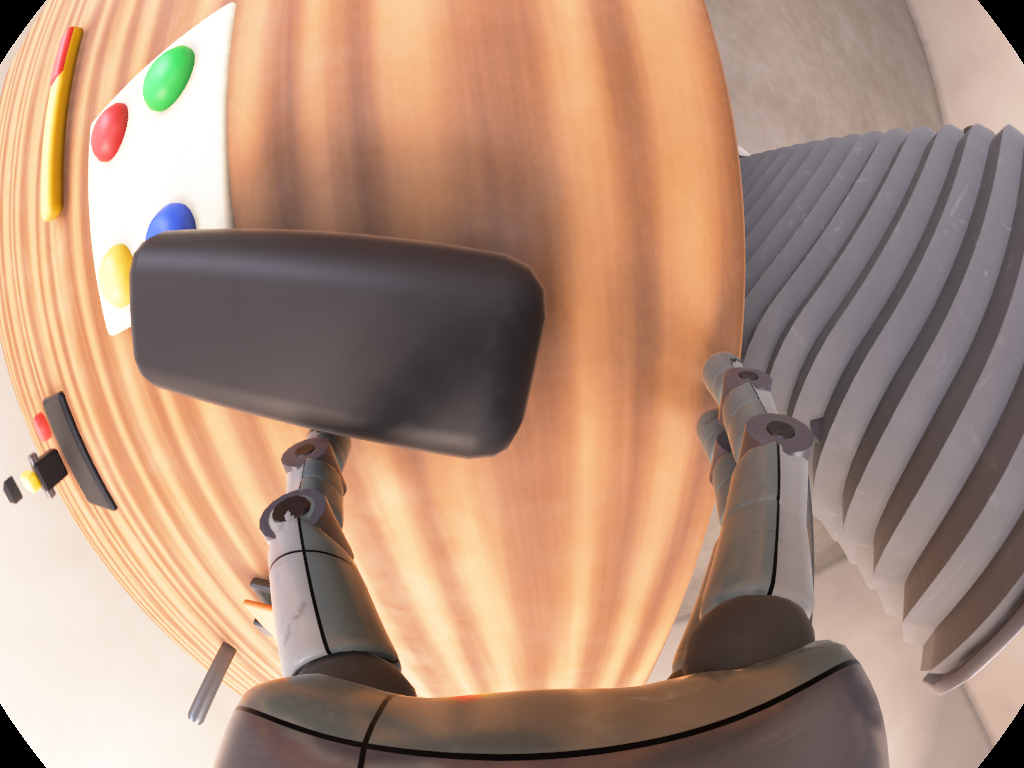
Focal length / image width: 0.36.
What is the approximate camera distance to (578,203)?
0.367ft

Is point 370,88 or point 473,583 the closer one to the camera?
point 370,88

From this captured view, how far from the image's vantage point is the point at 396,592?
0.627 ft

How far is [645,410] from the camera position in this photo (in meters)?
0.142

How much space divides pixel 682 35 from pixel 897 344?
0.196 m

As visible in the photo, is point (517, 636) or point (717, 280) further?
point (517, 636)

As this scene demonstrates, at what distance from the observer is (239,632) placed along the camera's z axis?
25.2 centimetres

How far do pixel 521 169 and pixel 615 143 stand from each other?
3.4 cm

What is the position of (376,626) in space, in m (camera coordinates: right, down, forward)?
(-0.025, 0.044, 0.053)

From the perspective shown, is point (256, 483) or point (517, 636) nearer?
point (256, 483)

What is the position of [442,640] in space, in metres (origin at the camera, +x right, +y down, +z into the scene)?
(-0.050, 0.185, 0.215)

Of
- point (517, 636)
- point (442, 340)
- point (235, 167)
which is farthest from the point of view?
point (517, 636)

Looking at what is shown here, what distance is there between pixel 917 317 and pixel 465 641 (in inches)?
14.38

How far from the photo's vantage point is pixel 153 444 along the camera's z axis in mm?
155

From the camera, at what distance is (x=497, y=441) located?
3.44 inches

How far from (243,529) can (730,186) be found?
31.5 cm

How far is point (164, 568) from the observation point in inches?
8.64

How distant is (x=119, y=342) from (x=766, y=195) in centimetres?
61.7

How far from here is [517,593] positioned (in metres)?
0.188

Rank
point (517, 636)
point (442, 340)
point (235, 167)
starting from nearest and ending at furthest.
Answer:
point (442, 340) < point (235, 167) < point (517, 636)

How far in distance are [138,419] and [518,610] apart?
28.0 cm

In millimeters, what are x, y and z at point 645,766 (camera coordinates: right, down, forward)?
(10, 30, 16)

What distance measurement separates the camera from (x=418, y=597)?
0.192m
